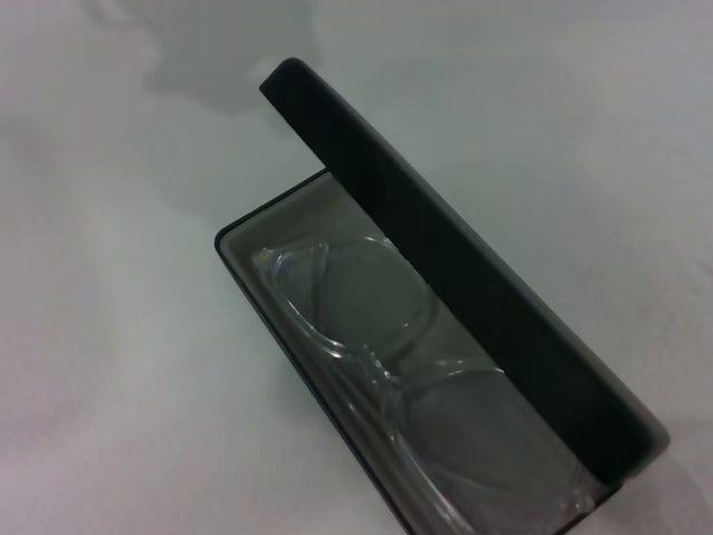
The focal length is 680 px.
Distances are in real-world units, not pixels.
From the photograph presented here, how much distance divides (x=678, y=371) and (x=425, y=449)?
9.0 centimetres

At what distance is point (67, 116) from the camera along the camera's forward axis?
31.4 cm

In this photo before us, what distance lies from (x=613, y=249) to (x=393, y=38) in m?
0.143

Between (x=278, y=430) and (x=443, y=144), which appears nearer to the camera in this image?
(x=278, y=430)

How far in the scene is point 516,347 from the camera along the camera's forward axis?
159mm

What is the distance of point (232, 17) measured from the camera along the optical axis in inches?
13.26

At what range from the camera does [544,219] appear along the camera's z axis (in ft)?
0.874

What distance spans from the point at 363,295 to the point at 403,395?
0.042m

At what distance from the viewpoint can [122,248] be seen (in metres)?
0.276

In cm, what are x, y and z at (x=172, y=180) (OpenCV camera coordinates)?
(-7.8, -3.7, 29.1)

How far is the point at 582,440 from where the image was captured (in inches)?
5.89

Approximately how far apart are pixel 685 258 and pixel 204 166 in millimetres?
195

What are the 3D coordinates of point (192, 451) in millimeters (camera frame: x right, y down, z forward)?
(-56, 62, 233)

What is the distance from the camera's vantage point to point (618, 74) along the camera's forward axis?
298 millimetres

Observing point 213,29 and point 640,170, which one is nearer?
point 640,170

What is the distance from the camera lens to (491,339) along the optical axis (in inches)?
6.39
